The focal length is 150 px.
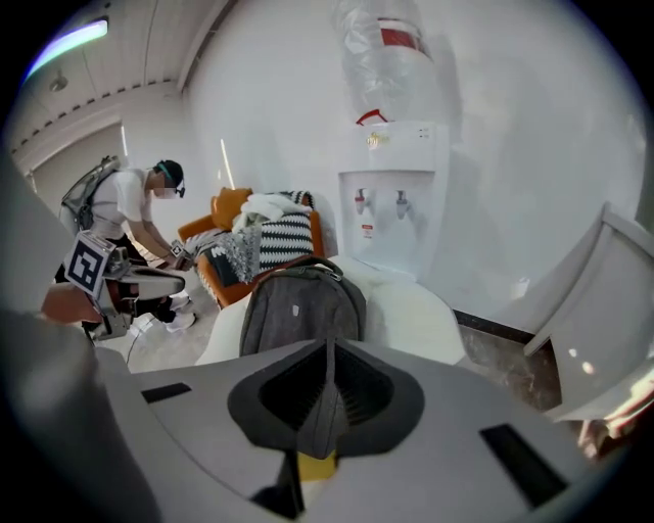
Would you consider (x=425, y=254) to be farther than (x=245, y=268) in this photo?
No

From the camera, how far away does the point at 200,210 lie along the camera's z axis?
1.730 metres

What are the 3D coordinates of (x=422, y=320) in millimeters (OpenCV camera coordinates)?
(179, 112, 265)

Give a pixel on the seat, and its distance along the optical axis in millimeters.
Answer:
(409,312), 287 millimeters

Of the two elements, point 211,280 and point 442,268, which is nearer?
point 211,280

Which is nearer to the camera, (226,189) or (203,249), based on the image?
(203,249)

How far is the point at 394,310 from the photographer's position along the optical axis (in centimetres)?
30.5

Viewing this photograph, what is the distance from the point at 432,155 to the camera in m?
0.230

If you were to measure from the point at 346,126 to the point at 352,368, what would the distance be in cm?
79.1

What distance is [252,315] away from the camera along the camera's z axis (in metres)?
0.351

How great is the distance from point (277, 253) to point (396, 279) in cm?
51.6

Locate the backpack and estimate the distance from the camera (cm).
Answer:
(301, 307), 31.1 cm

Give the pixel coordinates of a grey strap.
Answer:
(327, 424)

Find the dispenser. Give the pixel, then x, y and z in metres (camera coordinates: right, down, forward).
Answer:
(393, 195), at (0.148, -0.158, 0.330)

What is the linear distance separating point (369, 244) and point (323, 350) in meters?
0.400

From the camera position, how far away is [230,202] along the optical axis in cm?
110.6

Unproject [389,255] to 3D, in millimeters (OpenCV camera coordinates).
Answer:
(173, -20, 435)

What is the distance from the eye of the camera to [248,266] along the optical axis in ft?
1.839

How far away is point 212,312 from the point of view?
94.4 centimetres

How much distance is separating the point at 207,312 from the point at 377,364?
1326mm

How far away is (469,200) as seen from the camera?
0.421 metres
